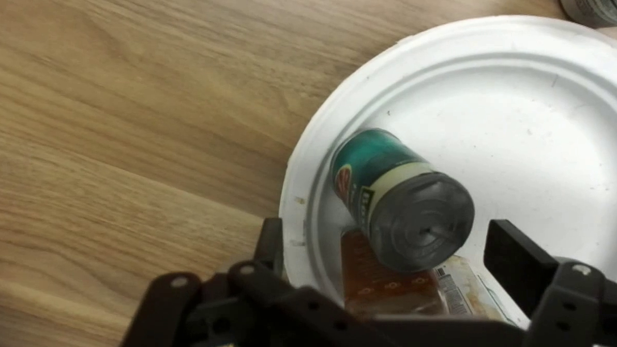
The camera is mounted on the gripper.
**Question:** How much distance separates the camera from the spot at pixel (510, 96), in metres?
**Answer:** 0.197

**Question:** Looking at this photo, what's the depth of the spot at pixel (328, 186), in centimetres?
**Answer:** 20.6

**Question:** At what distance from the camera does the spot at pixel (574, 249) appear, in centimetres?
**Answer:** 22.2

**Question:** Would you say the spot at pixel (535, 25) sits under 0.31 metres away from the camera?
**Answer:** yes

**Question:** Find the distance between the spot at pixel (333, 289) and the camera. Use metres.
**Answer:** 0.224

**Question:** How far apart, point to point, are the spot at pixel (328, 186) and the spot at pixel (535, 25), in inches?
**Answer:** 4.8

